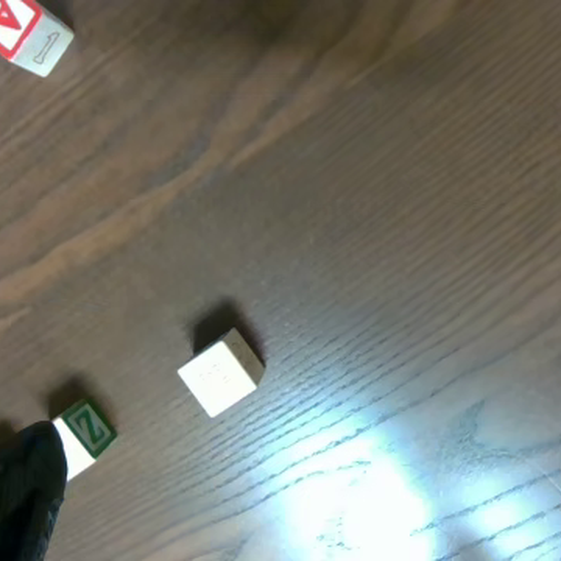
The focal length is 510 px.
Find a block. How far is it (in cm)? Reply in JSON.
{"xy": [222, 374], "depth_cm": 25.4}
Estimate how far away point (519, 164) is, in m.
0.263
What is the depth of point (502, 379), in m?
0.277
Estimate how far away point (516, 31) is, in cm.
25.6
